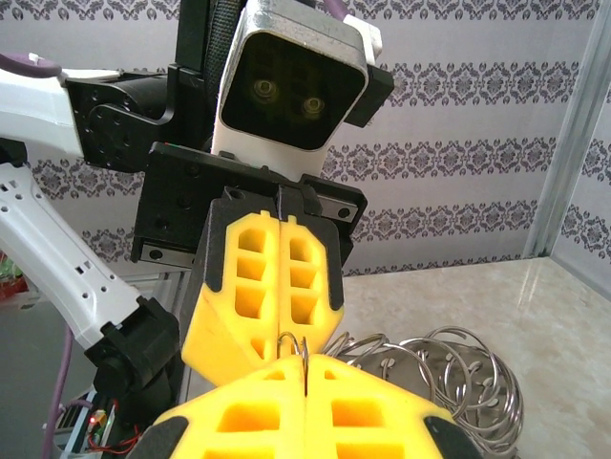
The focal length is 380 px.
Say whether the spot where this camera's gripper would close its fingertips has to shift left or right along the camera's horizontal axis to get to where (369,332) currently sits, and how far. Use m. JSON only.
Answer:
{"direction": "right", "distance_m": 0.100}

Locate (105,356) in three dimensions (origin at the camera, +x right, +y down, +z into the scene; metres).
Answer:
(-0.201, 0.123, 0.374)

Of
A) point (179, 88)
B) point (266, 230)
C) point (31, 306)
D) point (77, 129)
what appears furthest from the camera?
point (31, 306)

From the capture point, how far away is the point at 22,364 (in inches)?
20.80

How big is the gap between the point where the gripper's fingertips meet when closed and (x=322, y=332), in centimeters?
3.2

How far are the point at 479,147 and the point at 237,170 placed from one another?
68.6 cm

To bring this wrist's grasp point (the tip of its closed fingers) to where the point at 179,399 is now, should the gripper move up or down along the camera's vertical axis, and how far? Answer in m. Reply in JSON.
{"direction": "down", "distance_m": 0.175}

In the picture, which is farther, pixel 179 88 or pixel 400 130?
pixel 400 130

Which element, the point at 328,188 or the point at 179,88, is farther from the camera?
the point at 179,88

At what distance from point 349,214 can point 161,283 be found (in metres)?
0.61

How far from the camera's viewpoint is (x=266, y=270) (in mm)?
129

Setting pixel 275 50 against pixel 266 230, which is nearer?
pixel 275 50

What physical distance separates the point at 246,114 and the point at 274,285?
2.52 inches

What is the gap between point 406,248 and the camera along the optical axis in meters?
0.80

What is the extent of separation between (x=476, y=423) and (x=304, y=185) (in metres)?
0.40

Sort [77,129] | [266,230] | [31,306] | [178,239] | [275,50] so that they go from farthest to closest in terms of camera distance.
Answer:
[31,306] > [77,129] > [178,239] > [266,230] > [275,50]

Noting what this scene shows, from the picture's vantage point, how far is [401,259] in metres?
0.81

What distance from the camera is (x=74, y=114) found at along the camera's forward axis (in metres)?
0.24

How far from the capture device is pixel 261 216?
141mm

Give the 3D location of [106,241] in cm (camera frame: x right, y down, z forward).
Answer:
(-37.0, 1.5, 69.3)

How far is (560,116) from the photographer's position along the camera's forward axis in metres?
0.71

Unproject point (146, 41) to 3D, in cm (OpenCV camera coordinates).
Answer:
(-23.7, -28.6, 55.4)

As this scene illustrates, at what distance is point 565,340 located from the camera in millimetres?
564

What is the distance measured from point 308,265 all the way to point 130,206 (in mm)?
621

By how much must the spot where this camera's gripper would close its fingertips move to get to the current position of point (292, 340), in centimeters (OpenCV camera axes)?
(-0.5, -0.2, 2.4)

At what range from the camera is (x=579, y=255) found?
0.75 m

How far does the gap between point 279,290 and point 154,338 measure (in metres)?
0.32
